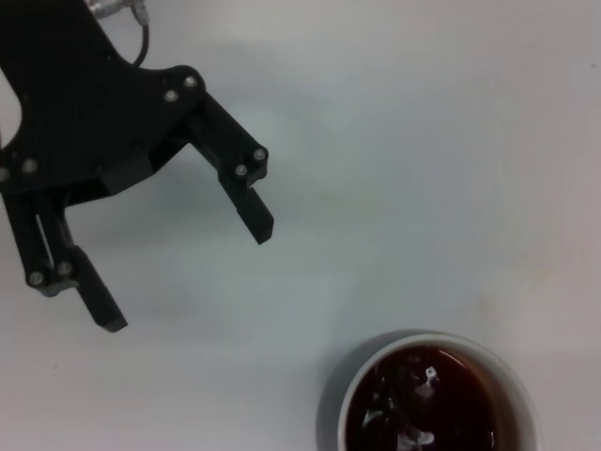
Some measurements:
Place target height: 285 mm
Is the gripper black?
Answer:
Yes, it is black.
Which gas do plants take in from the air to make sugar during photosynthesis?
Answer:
Plants take in carbon dioxide during photosynthesis.
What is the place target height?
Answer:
The place target height is 285 mm.
What's the camera depth reading for point (149, 185)? Answer in cm. Just the number.
Answer:
33.8
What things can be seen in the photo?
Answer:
A robot gripper, a round container with dark red contents, and a pale surface.
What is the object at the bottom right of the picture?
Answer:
It is a round, pale-rimmed container holding something dark red and shiny.
Looking at this photo, is point (178, 89) or point (70, 369) farther from where the picture was taken?
Answer:
point (70, 369)
